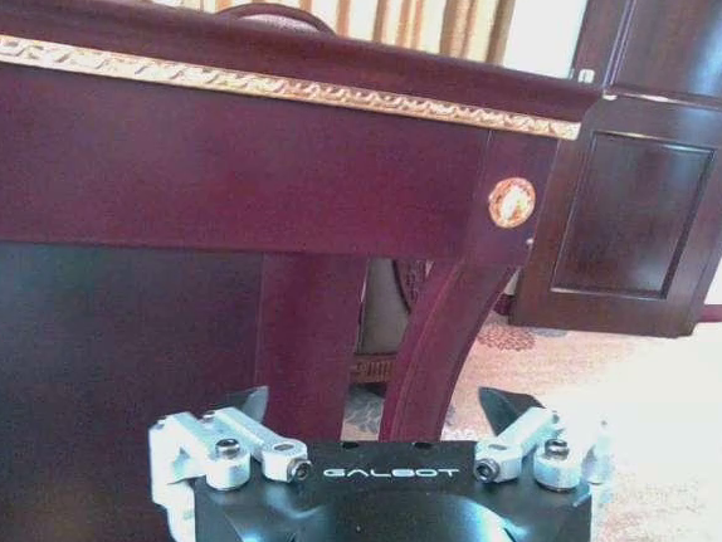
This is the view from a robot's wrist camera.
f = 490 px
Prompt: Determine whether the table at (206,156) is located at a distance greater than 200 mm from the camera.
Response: Yes.

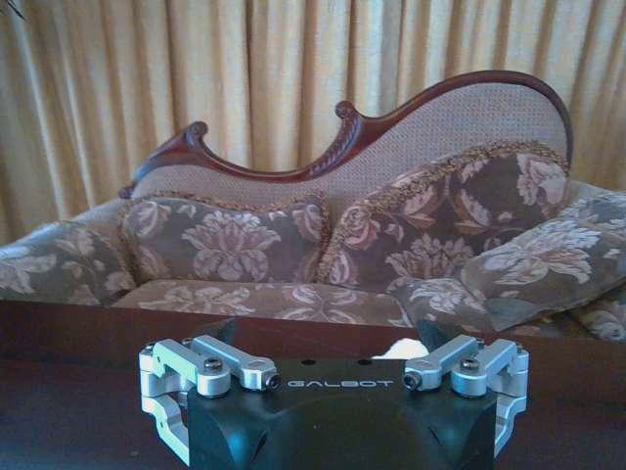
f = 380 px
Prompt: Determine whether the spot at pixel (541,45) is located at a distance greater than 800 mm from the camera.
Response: Yes.

